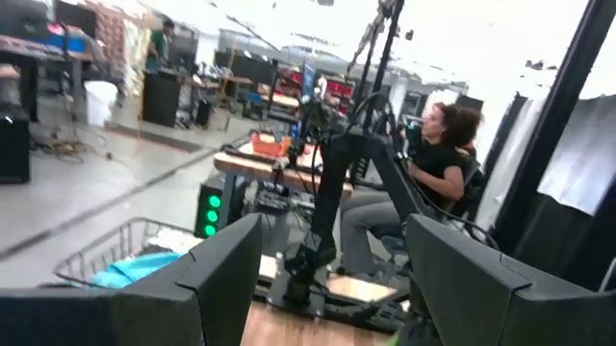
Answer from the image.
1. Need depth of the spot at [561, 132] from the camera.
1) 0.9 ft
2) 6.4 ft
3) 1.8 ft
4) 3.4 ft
3
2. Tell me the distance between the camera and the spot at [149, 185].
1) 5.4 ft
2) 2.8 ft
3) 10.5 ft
3
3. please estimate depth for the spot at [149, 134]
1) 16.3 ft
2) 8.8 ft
1
